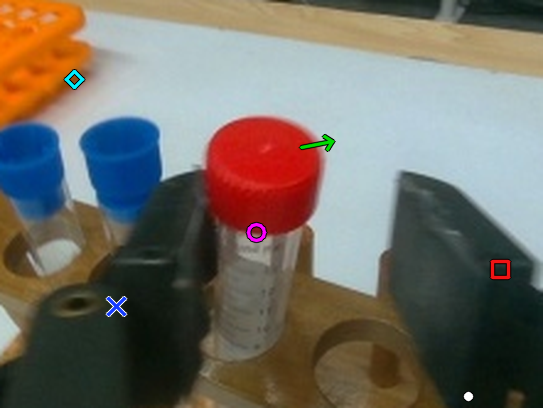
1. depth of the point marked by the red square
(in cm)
7.1
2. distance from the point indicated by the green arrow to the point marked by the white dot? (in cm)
23.4
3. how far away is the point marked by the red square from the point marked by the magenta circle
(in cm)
3.3
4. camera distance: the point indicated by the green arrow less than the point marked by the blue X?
No
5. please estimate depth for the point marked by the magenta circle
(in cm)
7.8
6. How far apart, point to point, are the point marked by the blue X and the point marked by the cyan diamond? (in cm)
34.4
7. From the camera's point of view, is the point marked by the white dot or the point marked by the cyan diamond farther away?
point marked by the cyan diamond
